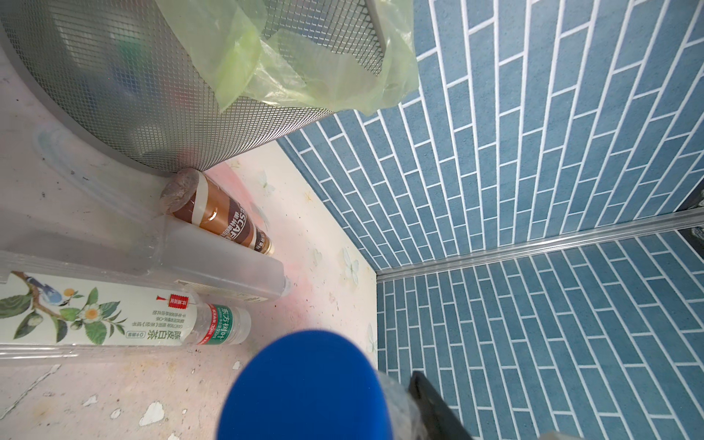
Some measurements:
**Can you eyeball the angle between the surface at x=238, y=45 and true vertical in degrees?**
5

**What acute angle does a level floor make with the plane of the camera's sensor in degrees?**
69

